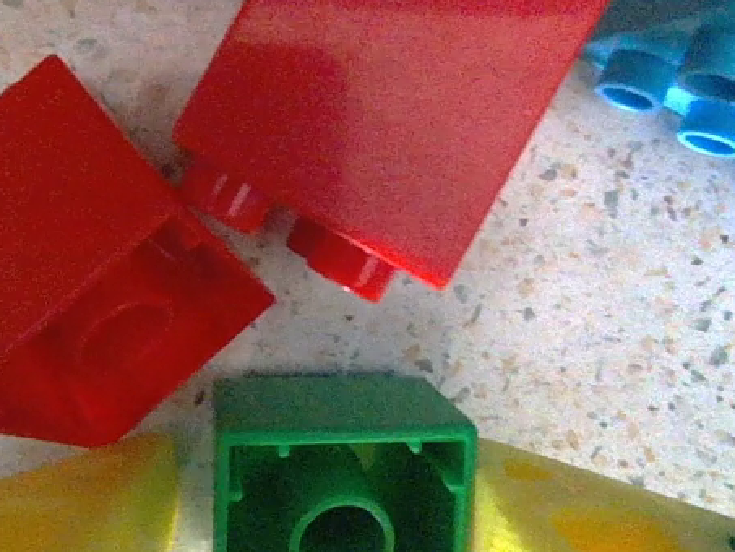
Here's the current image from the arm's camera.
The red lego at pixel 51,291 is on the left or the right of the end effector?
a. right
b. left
b. left
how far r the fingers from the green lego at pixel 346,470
0.012 metres
